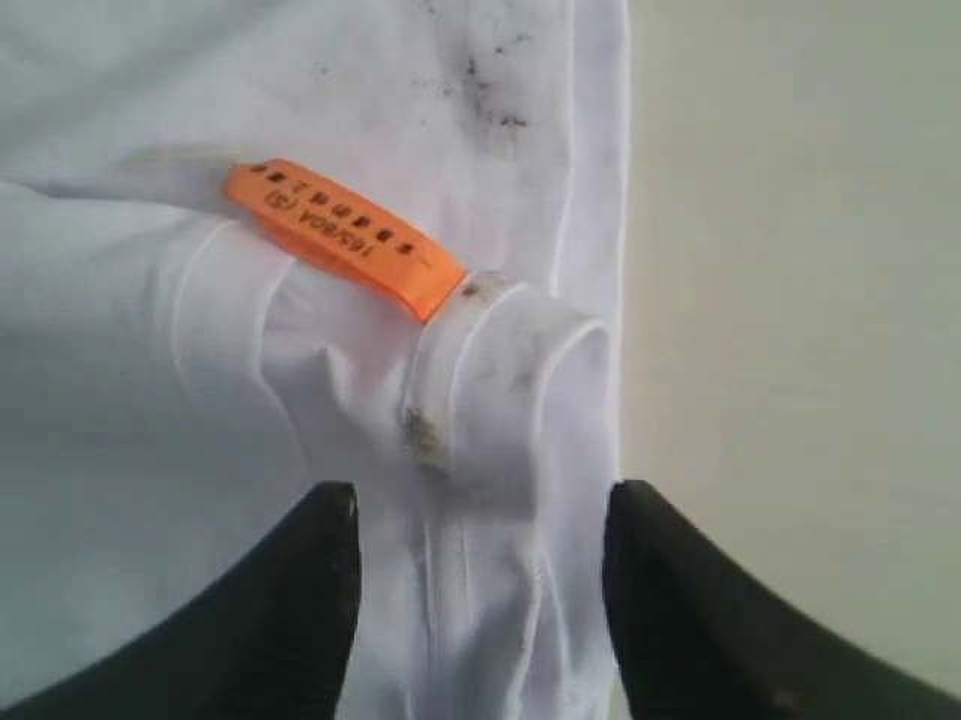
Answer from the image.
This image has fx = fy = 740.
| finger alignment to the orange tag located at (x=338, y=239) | 2.6 centimetres left, then 3.9 centimetres up |
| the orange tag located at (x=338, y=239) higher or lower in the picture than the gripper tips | higher |
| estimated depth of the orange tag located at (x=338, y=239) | 14.3 centimetres |
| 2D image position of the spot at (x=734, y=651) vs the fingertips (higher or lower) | lower |
